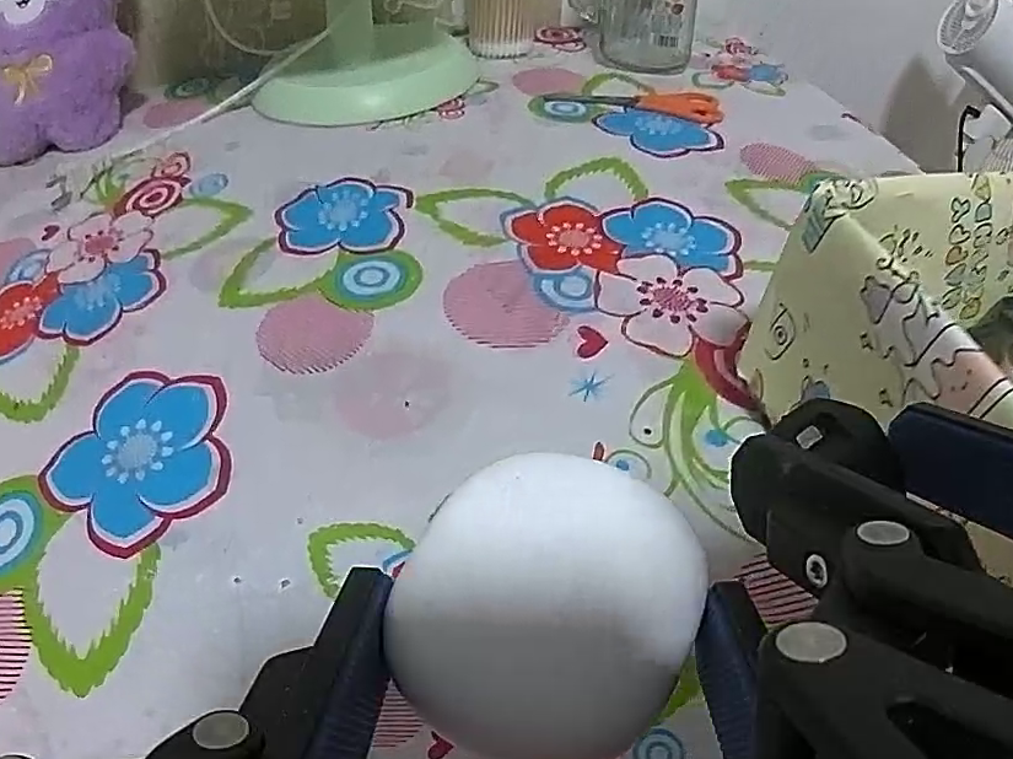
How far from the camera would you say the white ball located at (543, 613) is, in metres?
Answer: 0.104 meters.
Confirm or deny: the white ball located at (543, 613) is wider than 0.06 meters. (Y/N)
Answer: N.
